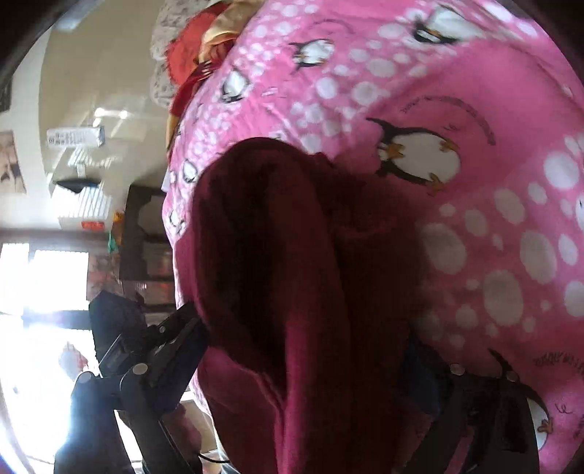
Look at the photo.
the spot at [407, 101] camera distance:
9.3 cm
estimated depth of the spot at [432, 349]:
8.2 cm
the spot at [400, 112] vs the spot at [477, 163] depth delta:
2.8 cm
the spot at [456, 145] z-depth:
7.7 cm
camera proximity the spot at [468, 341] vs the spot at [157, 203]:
the spot at [468, 341]
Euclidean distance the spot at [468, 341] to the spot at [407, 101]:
12.9 cm
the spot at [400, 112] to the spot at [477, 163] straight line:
5.3 cm
